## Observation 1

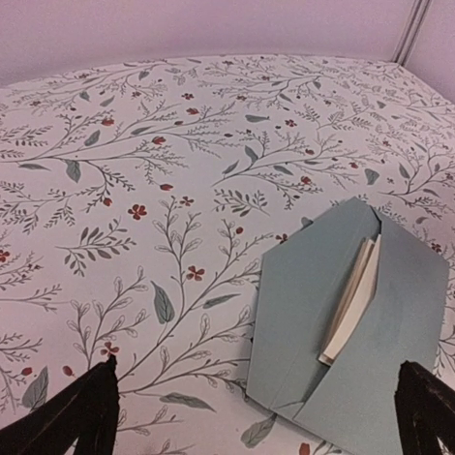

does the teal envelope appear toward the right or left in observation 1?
right

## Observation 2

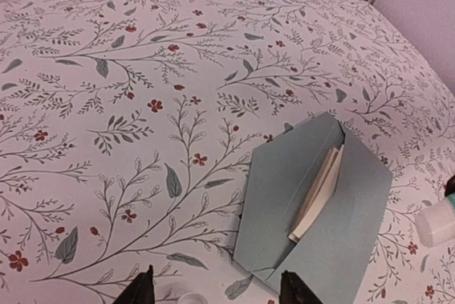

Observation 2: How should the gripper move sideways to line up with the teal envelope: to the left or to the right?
right

